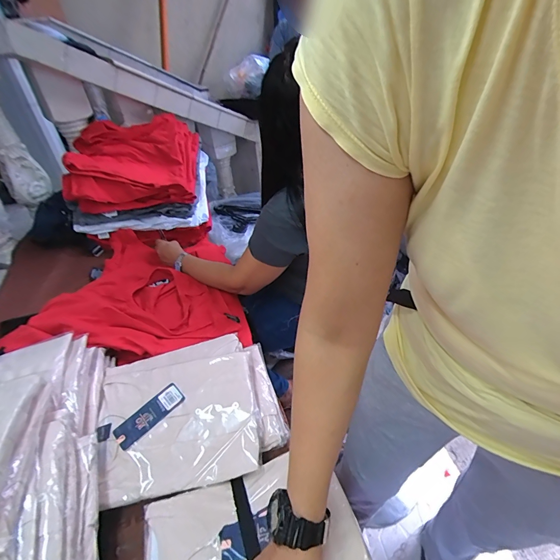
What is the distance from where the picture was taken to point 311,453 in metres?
0.348

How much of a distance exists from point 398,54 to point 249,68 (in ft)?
8.929

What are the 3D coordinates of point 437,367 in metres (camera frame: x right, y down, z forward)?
(0.195, 0.109, 0.406)

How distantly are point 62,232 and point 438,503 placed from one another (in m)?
1.442

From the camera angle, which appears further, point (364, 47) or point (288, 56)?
point (288, 56)

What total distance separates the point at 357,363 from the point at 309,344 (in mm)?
55

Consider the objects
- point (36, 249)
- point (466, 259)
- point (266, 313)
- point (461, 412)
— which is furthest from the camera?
point (36, 249)

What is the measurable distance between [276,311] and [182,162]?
0.723m

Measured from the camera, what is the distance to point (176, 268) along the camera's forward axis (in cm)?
94.9

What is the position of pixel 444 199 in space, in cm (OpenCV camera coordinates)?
(10.8, -5.3, 21.5)

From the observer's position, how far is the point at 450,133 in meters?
0.190

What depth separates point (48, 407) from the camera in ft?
1.570

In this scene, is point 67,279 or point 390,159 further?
point 67,279

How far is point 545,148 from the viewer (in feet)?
0.560

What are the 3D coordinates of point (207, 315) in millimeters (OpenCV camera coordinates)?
(-181, 89, 825)

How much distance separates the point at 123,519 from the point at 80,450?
0.131m

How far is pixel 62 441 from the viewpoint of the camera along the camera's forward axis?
454 mm

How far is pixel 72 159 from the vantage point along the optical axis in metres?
1.023

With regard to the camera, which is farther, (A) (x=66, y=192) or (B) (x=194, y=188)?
(B) (x=194, y=188)

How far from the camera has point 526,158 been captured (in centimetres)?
17.8

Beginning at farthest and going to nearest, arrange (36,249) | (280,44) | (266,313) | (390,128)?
1. (280,44)
2. (36,249)
3. (266,313)
4. (390,128)

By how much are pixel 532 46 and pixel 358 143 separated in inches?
3.55

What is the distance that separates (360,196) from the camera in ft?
0.766
